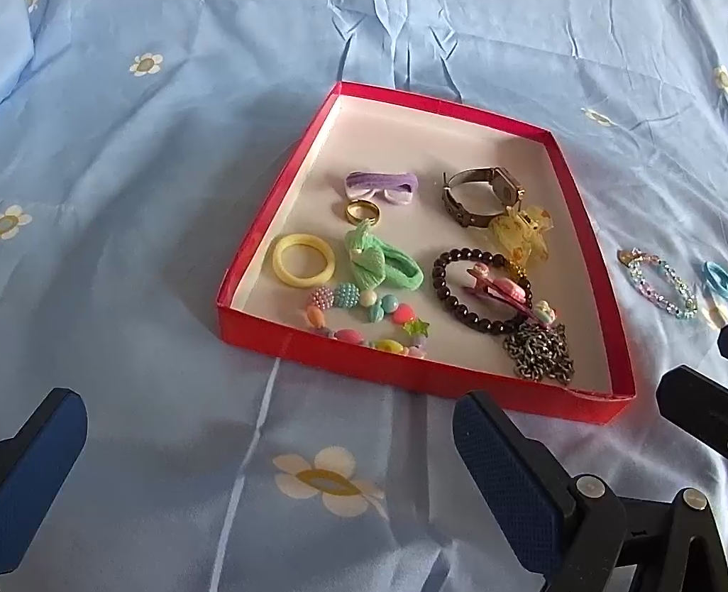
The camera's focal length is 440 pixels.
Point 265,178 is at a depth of 0.30 m.
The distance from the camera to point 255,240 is 0.22 m.
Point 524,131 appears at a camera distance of 0.38 m.
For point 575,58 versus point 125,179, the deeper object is point 575,58.
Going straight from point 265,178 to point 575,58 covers 0.49 m.
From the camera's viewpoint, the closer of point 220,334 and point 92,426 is point 92,426.
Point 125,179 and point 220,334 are 0.20 m apart.
